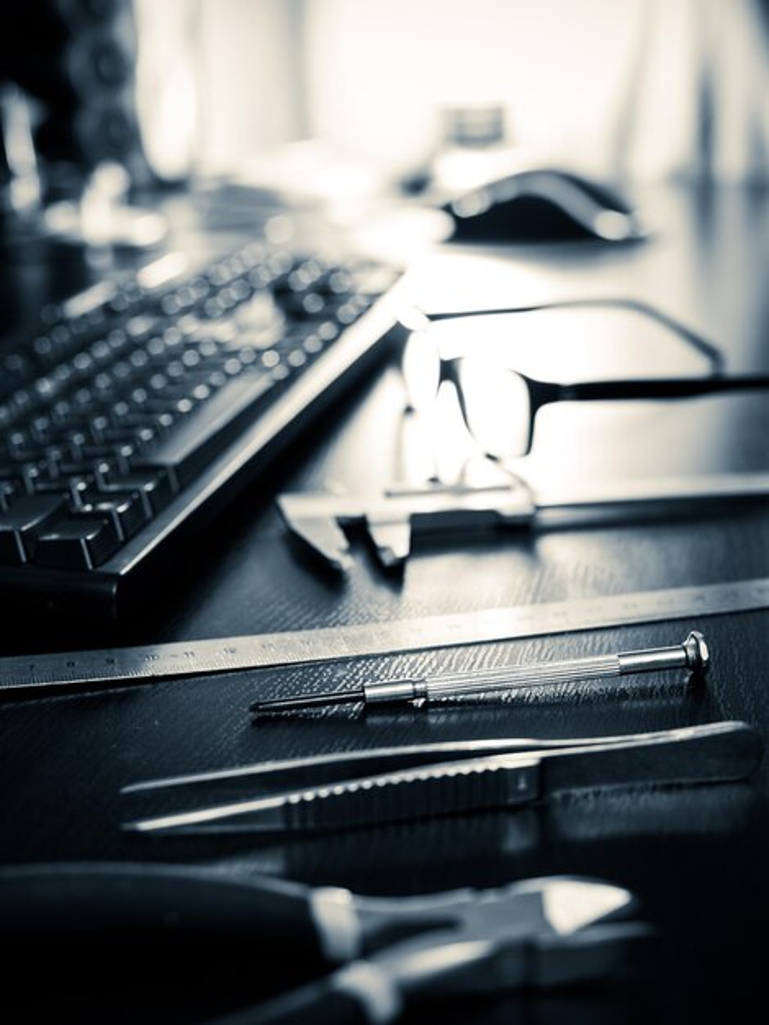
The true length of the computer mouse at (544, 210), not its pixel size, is 10.3 cm.
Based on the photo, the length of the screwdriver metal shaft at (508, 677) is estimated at 9.8 cm.
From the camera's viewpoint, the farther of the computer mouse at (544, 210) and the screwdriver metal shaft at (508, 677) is the computer mouse.
